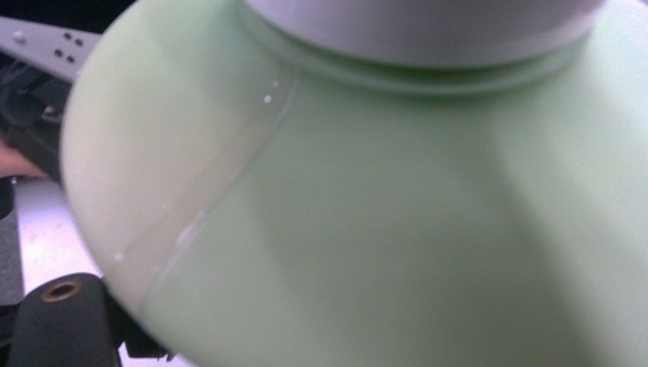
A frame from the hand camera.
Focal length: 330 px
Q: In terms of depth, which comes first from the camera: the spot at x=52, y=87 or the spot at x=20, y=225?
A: The spot at x=52, y=87
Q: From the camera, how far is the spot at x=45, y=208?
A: 29.9 centimetres
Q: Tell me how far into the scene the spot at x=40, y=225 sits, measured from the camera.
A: 29.0 centimetres
